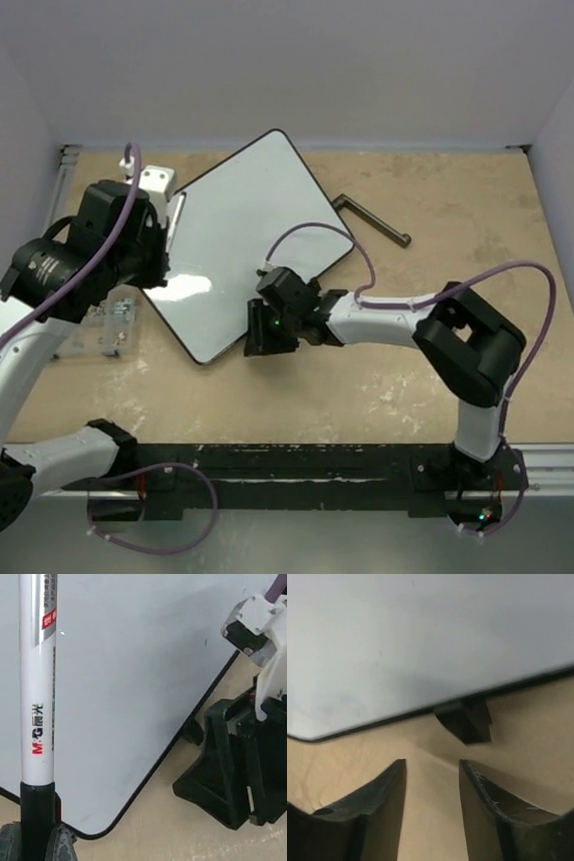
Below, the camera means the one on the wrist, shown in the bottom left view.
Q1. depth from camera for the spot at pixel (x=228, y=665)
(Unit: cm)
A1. Around 42.1 centimeters.

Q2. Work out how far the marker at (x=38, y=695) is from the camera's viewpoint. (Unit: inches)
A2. Around 4.9 inches.

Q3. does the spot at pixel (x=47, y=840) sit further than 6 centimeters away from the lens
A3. Yes.

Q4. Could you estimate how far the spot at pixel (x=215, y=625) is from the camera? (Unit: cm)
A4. Around 40.2 centimeters.

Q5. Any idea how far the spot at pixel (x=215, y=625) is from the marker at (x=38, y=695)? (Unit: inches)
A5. Around 11.8 inches.

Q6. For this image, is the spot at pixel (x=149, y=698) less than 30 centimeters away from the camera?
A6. No.

